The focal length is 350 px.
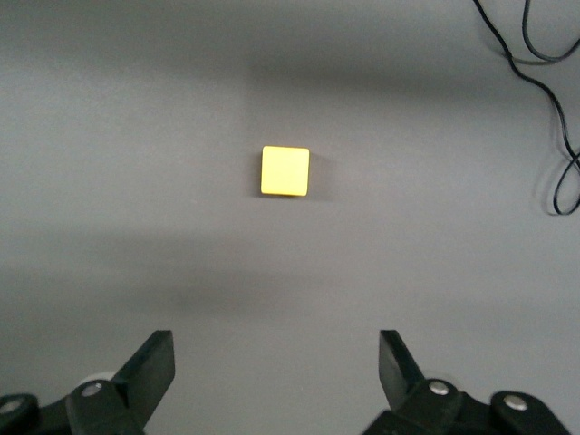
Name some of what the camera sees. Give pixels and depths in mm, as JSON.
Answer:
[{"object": "block", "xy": [285, 171], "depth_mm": 378}]

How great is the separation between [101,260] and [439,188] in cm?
43.4

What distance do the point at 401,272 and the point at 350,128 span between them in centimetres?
19.3

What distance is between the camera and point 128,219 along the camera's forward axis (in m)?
0.435

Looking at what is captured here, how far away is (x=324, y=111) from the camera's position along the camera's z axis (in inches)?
16.42

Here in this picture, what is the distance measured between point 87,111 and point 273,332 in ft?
1.168

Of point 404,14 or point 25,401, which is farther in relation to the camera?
point 404,14

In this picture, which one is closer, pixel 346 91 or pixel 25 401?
pixel 25 401

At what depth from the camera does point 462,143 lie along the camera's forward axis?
42.4 cm

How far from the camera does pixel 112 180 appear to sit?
1.404ft

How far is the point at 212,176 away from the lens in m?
0.428

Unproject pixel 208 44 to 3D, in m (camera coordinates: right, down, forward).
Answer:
(-0.097, -0.202, 0.405)

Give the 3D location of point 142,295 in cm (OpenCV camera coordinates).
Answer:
(-19.3, 9.9, 45.1)

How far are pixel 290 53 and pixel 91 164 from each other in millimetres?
274

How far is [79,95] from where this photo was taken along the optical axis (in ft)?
1.352

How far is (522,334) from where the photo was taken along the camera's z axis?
46.3 centimetres

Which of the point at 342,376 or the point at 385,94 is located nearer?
the point at 385,94

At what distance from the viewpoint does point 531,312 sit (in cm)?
45.8
